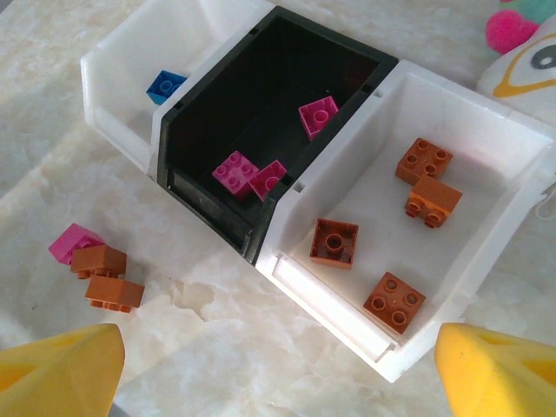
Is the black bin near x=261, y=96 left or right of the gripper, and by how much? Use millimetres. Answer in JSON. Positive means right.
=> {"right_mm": -15}
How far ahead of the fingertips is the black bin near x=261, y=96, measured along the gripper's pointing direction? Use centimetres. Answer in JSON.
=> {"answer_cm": 27.5}
